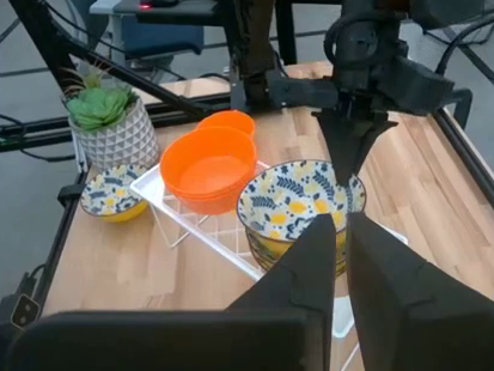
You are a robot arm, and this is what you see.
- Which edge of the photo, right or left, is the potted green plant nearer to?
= left
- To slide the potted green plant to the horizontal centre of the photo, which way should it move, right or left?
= right
